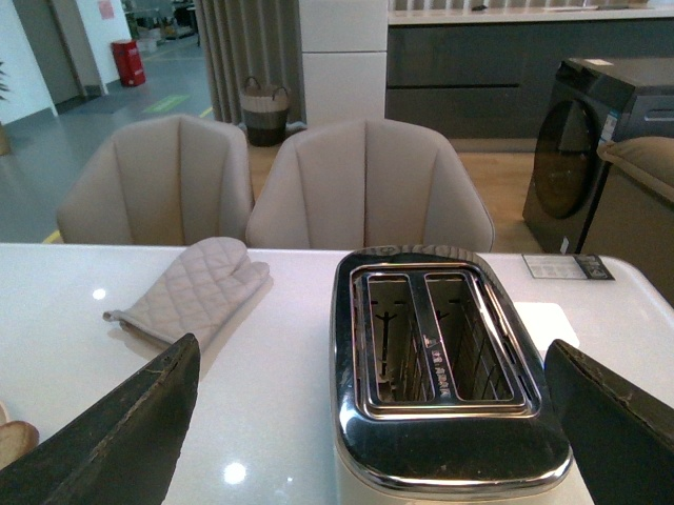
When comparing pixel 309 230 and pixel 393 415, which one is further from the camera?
pixel 309 230

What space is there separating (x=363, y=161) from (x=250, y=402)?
0.578m

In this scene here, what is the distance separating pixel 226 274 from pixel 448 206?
468mm

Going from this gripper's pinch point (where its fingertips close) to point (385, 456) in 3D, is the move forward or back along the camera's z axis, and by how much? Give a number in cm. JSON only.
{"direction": "forward", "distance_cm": 14.4}

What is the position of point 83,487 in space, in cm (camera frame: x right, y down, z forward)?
(-3.7, 3.4, 6.1)

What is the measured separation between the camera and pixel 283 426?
0.475 m

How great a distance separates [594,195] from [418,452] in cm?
179.6

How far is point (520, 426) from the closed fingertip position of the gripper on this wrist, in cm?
20.5

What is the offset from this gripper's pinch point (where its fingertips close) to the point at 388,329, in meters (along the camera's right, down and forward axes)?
(0.044, 0.051, 0.326)

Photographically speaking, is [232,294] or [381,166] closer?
[232,294]

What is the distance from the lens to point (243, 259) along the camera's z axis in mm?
729

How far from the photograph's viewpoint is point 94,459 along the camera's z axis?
0.206 ft

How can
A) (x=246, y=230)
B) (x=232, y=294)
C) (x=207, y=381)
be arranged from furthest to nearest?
(x=246, y=230) > (x=232, y=294) > (x=207, y=381)

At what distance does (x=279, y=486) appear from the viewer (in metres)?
0.417

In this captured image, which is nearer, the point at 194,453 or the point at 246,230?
the point at 194,453

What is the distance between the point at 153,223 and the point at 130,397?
1.033 meters

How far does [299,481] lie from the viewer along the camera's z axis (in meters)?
0.421

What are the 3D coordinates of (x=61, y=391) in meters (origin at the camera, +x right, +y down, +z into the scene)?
(-0.341, 0.167, 0.514)

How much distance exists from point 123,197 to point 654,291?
42.73 inches

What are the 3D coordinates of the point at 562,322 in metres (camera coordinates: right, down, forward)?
(0.332, 0.096, 0.614)

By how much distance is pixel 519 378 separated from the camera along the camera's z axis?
29.1cm

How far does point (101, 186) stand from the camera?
95.3cm

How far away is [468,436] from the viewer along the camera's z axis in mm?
252

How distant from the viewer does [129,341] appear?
587 mm

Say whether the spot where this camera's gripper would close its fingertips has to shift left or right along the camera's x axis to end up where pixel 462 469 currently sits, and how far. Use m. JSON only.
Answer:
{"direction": "right", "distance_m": 0.064}

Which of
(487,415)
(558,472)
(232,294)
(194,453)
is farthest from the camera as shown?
(232,294)

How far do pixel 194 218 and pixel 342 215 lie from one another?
36.4cm
